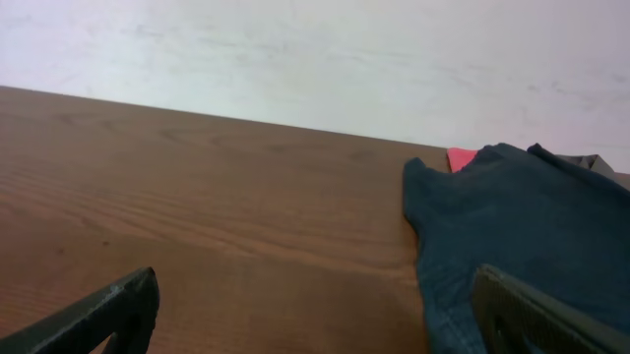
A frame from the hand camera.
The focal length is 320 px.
(1) Say whether the spot at (192, 184) is located less than 80 centimetres from the camera that shot this.
[a] No [b] Yes
Solution: [b] Yes
(2) Quick one: the spot at (363, 277) or the spot at (315, 174), which is farther out from the camera?
[a] the spot at (363, 277) [b] the spot at (315, 174)
Solution: [b] the spot at (315, 174)
(3) I want to know how far the spot at (138, 256) is from the camera.
[a] 31 centimetres [b] 22 centimetres
Solution: [a] 31 centimetres
(4) Looking at this photo, what's the depth of the spot at (271, 202)?
[a] 58 centimetres [b] 29 centimetres [c] 20 centimetres [d] 41 centimetres
Solution: [d] 41 centimetres
